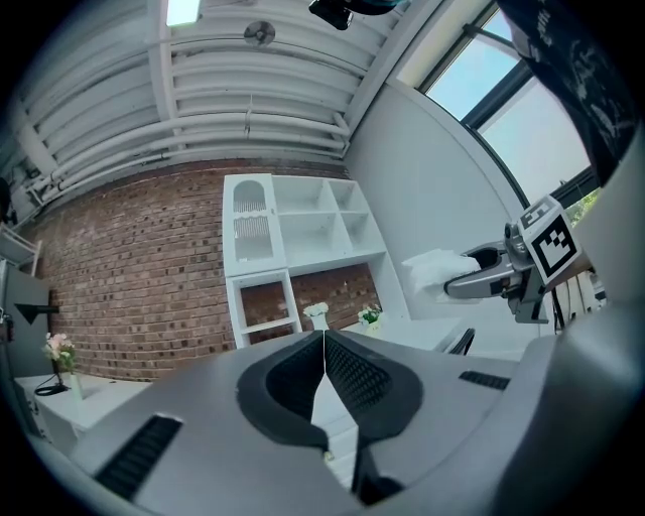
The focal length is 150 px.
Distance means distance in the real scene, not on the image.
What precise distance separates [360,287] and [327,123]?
183.0 centimetres

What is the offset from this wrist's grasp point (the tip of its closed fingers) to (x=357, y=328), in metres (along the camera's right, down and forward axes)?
(0.225, 0.421, 0.837)

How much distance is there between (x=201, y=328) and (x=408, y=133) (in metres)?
2.04

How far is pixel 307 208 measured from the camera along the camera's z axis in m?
1.18

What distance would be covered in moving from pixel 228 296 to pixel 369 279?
3.478ft

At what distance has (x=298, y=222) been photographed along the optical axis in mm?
954

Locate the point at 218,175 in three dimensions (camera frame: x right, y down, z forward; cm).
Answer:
(-92.2, -72.2, 109.8)

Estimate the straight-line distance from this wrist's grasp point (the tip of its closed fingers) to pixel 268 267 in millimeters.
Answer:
642

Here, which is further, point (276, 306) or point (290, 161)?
point (290, 161)

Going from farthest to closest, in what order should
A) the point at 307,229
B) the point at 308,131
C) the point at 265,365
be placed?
the point at 308,131 > the point at 307,229 > the point at 265,365

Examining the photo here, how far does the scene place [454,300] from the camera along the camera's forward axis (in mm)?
172

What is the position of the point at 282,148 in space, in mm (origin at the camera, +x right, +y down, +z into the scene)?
(-386, -1059, 1272)

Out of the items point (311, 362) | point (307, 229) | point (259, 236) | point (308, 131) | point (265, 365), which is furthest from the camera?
point (308, 131)

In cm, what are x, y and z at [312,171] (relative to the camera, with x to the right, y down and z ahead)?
(-10.1, -91.4, 149.8)

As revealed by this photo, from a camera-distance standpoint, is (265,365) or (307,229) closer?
(265,365)

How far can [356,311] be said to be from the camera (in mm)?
1122

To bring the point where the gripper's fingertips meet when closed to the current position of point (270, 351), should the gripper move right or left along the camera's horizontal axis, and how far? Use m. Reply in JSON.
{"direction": "left", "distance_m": 0.037}

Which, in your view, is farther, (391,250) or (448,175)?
(391,250)

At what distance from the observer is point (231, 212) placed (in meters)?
0.72

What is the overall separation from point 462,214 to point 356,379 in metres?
1.18

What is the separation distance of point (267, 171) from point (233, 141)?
0.43 metres

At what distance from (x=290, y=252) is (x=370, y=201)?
3.350ft

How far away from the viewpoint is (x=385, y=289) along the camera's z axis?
3.515 ft

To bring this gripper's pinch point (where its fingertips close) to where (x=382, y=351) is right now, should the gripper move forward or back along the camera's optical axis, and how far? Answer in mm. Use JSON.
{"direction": "back", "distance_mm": 37}

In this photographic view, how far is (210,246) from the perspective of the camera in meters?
0.91

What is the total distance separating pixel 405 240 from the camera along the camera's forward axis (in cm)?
120.3

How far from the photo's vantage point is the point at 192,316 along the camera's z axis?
0.73m
